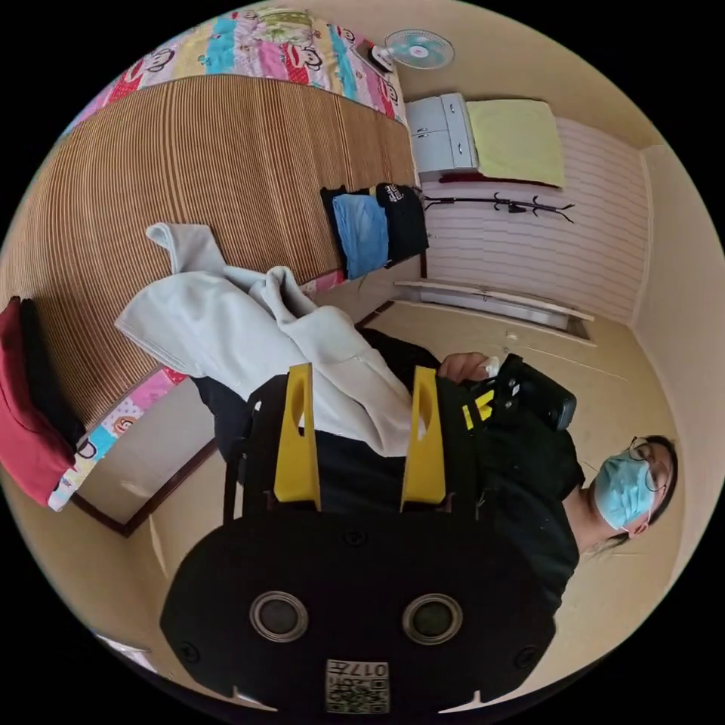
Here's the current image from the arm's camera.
Operator: What's the camera depth reading for pixel (372, 183) (mm)? Number only.
Robot: 694
Operator: Which would the camera see as farther away: pixel (376, 182) or pixel (292, 260)?
Robot: pixel (376, 182)
Operator: Where along the depth axis is pixel (271, 254), counting from the camera (mm)? Number only.
Robot: 472
